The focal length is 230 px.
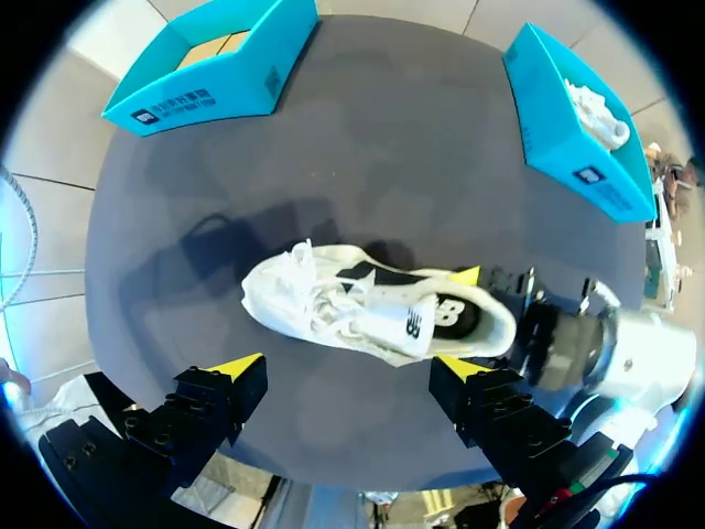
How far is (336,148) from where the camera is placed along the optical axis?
283mm

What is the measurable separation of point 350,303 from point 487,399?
148 mm

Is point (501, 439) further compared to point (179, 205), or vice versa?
point (179, 205)

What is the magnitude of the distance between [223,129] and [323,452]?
56.0 centimetres

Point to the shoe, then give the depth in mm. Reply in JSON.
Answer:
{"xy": [364, 314], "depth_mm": 194}

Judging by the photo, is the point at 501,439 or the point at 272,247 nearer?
the point at 501,439

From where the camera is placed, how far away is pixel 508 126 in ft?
0.876

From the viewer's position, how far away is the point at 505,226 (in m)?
0.276

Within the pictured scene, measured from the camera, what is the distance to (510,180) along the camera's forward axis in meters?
0.272

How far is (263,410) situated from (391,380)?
20.6cm

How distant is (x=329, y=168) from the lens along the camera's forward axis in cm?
28.5

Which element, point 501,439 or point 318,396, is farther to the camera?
point 318,396

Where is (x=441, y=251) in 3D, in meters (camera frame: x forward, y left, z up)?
(0.282, -0.117, 0.023)

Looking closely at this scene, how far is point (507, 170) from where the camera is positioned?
271 mm

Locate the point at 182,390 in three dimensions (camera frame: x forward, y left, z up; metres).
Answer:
(0.060, 0.061, -0.044)

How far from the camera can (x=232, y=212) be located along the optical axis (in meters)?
0.293

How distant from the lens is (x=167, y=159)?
0.969ft

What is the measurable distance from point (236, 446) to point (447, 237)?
516mm
